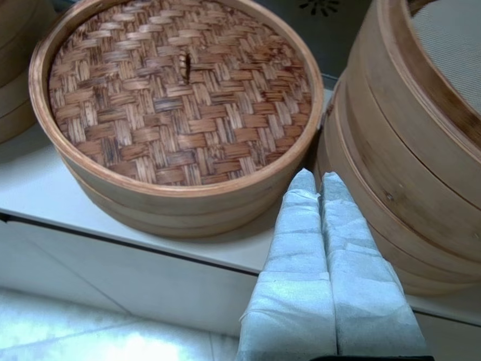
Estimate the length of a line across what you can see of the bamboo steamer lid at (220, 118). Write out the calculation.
Actual size ≈ 24.2 cm
Edges: (37, 118), (319, 118)
Apparent size = 319 - 37 = 282 px
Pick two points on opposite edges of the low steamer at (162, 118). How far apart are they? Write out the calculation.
Actual size ≈ 24.2 cm
Edges: (37, 118), (319, 118)
Apparent size = 319 - 37 = 282 px
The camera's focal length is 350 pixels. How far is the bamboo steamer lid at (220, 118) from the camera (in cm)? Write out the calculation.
Distance from the camera = focal length × actual size / apparent size = 350 × 24.2 / 282 = 30.0 cm
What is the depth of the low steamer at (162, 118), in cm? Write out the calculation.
Distance from the camera = focal length × actual size / apparent size = 350 × 24.2 / 282 = 30.0 cm
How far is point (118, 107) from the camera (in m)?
0.307
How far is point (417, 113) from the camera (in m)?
0.211
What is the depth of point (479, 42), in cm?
28.4
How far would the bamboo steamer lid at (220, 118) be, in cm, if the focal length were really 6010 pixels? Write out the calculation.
Distance from the camera = focal length × actual size / apparent size = 6010 × 24.2 / 282 = 515.8 cm
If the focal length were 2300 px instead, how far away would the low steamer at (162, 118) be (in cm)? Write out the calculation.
Distance from the camera = focal length × actual size / apparent size = 2300 × 24.2 / 282 = 197.4 cm
